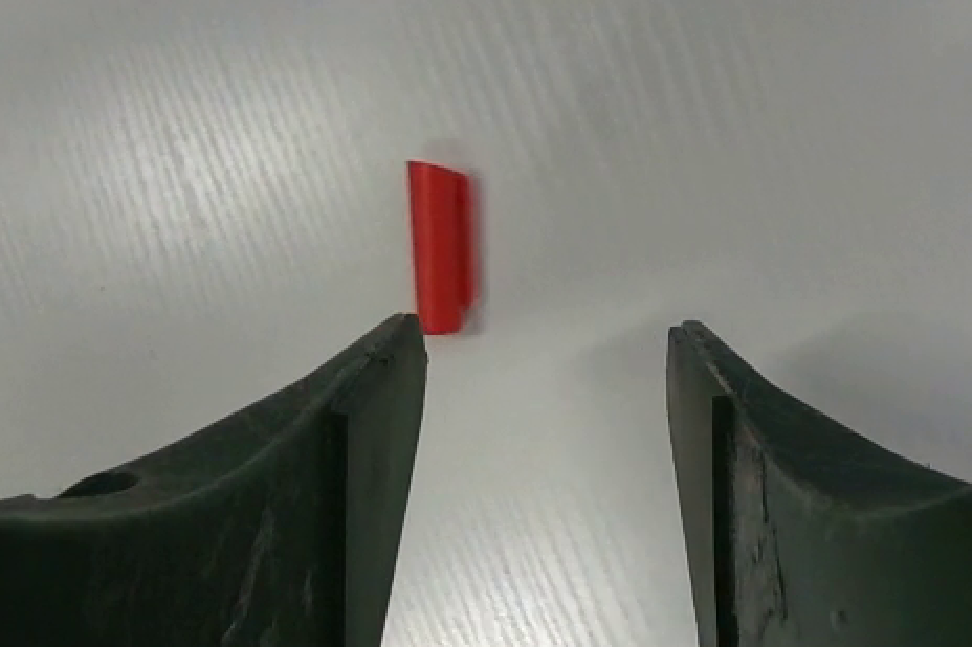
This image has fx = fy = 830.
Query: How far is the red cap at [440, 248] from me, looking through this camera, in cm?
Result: 19.7 centimetres
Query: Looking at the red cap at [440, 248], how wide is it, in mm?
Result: 15 millimetres
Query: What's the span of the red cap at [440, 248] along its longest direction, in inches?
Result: 1.6 inches
